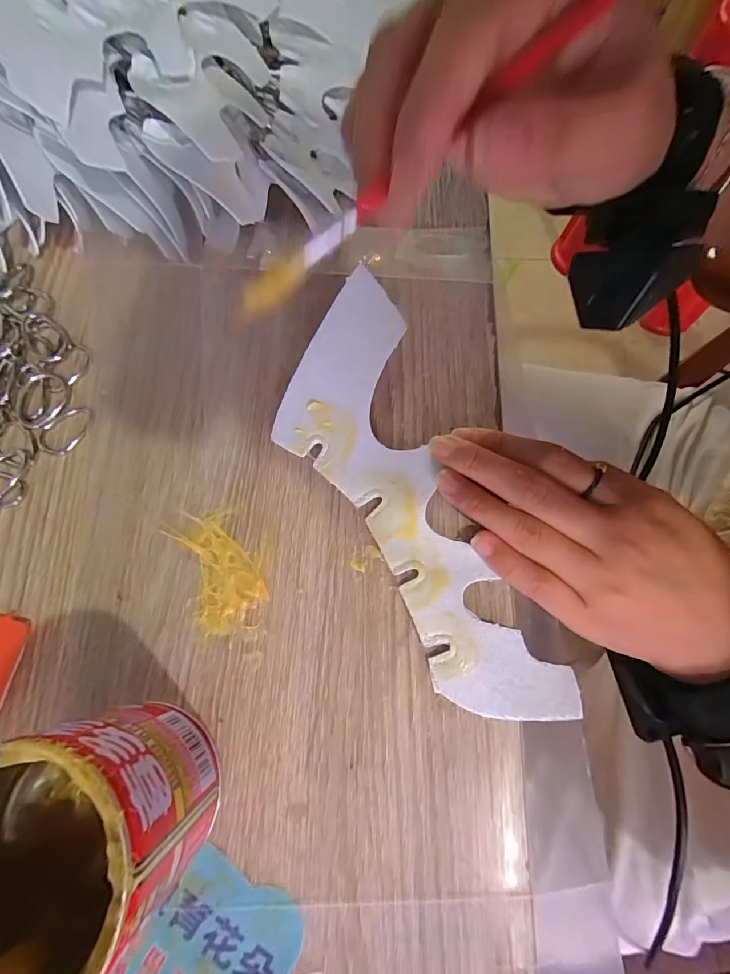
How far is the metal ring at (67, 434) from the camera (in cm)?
20.8
